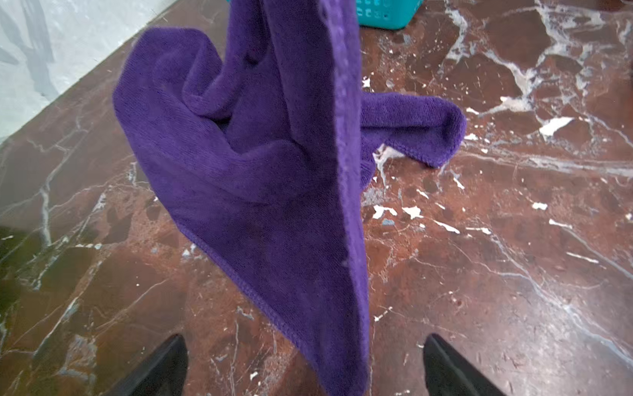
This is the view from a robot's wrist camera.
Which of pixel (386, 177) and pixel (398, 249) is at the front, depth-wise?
pixel (398, 249)
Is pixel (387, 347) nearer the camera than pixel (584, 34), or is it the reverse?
pixel (387, 347)
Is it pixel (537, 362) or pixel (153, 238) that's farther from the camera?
pixel (153, 238)
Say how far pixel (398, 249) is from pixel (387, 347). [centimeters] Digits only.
5.9
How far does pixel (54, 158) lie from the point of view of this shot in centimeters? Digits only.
28.7
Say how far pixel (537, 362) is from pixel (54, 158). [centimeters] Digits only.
46.6
